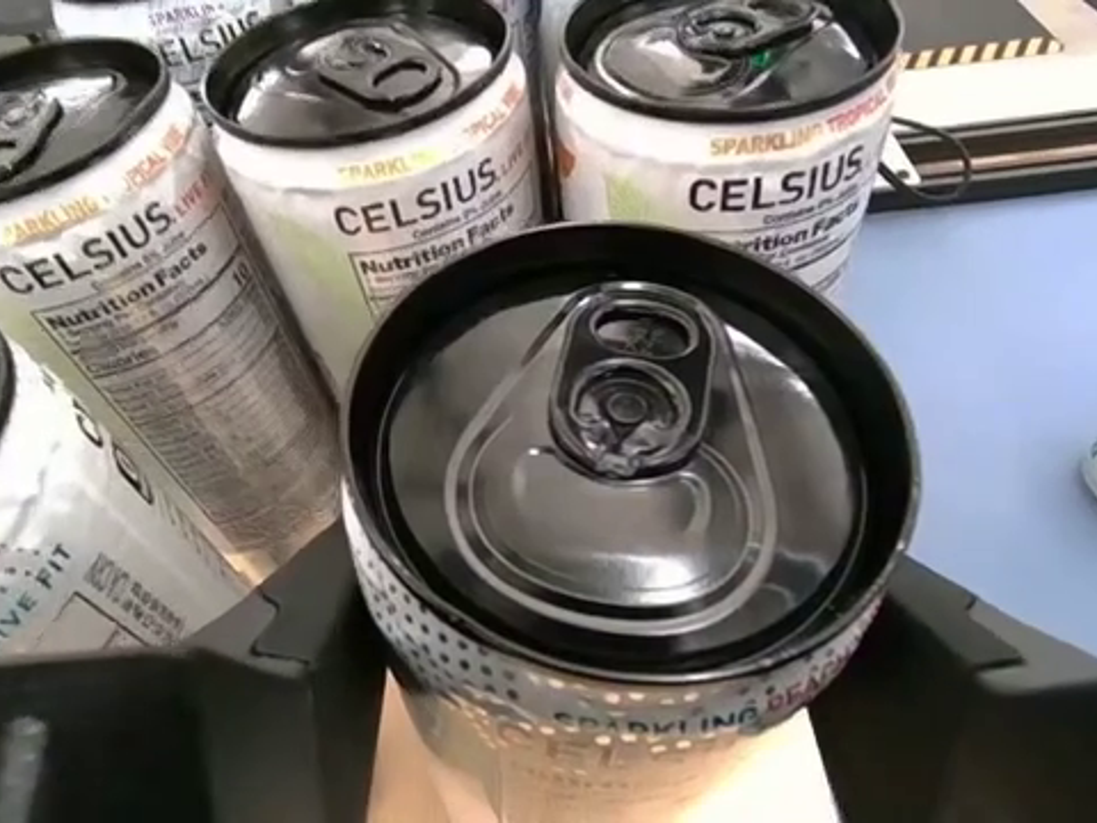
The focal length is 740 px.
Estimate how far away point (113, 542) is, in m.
0.10
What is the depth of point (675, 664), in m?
0.06
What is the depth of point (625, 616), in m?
0.07
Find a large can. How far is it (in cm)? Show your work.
Pixel: (634, 465)
Endpoints: (346, 523), (913, 523)
Apparent size = 913 - 346 = 567 px
True size ~ 5.3 cm
Distance from the camera = focal length * true size / apparent size = 740 * 5.3 / 567 = 6.9 cm
